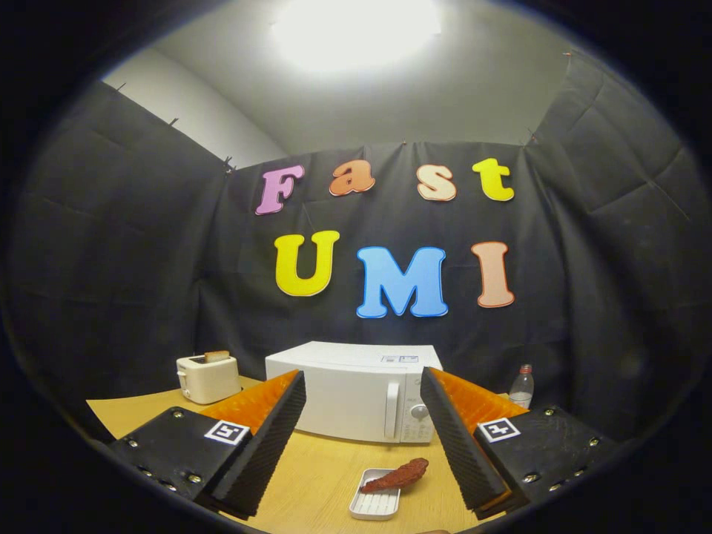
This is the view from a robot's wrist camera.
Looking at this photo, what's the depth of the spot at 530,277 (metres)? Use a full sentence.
The depth of the spot at 530,277 is 0.777 metres.
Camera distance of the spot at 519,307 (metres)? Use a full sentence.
Relative to the camera, the spot at 519,307 sits at a depth of 0.766 metres.
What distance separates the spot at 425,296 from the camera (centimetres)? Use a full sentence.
The spot at 425,296 lies at roughly 87.2 centimetres from the camera.
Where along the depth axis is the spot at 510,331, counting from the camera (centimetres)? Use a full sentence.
The spot at 510,331 is at a depth of 74.8 centimetres.
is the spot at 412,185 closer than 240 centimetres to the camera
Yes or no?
Yes
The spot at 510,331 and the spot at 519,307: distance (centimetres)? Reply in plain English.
Straight-line distance, the spot at 510,331 to the spot at 519,307: 11.1 centimetres.
